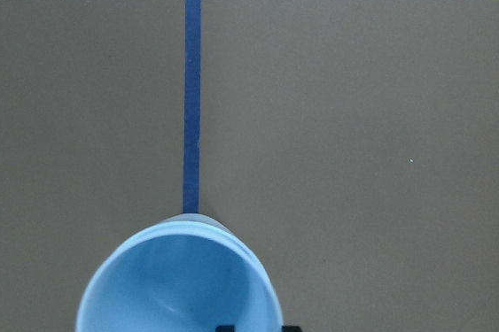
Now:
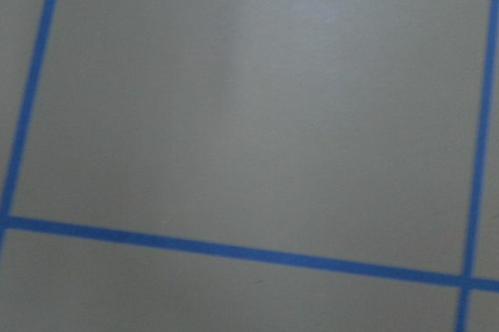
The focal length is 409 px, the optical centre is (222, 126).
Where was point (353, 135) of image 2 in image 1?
out of view
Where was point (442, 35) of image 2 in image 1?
out of view
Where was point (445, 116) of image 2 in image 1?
out of view
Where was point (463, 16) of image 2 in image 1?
out of view
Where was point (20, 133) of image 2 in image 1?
out of view
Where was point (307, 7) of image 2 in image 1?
out of view
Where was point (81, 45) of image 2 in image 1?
out of view
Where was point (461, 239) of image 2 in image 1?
out of view
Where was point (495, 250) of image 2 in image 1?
out of view
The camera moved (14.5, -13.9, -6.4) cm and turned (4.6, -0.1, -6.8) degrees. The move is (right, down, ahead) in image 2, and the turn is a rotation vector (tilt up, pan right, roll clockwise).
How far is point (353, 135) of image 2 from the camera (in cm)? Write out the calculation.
Match in image 1: out of view, so can't triangulate
Depth ≈ 35.0 cm
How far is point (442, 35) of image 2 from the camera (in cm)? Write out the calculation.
Match in image 1: out of view, so can't triangulate
Depth ≈ 36.5 cm
